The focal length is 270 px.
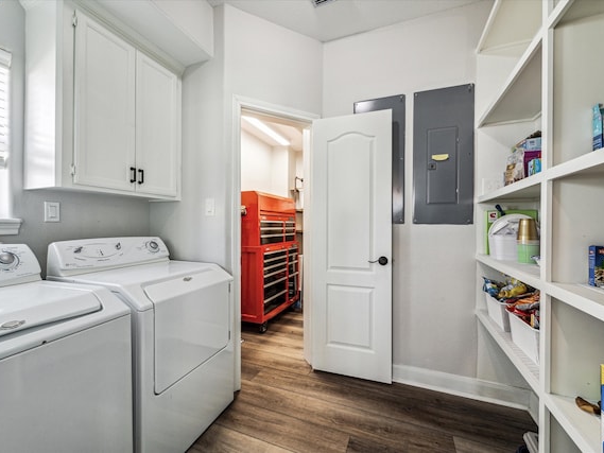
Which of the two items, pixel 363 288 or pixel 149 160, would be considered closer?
pixel 149 160

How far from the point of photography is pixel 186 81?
2.05 m

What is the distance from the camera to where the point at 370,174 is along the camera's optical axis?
6.90ft

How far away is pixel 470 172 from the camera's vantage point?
1.97 metres

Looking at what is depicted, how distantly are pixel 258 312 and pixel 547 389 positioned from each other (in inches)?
97.7

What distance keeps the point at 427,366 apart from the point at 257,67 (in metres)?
2.65

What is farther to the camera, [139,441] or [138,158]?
[138,158]

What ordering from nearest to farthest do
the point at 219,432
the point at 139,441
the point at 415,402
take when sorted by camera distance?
1. the point at 139,441
2. the point at 219,432
3. the point at 415,402

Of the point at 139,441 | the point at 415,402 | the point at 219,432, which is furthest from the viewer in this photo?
the point at 415,402

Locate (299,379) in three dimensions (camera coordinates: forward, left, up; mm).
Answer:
(2112, 23, -1213)

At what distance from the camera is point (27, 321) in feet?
2.76

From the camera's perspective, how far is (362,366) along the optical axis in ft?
6.97

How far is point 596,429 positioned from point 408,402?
129 centimetres

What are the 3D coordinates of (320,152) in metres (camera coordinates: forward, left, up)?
(2.20, -0.14, 0.61)

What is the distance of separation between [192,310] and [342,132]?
169cm

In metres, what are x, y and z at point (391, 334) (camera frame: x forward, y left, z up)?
(2.08, -0.68, -0.83)

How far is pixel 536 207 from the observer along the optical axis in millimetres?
1756

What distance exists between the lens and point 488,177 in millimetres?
1915

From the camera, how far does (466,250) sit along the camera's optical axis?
2.00m

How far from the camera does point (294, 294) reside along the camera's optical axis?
159 inches

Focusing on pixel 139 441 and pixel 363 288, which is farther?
pixel 363 288

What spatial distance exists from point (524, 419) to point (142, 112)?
3.17 m

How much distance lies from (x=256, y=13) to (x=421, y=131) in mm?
1554
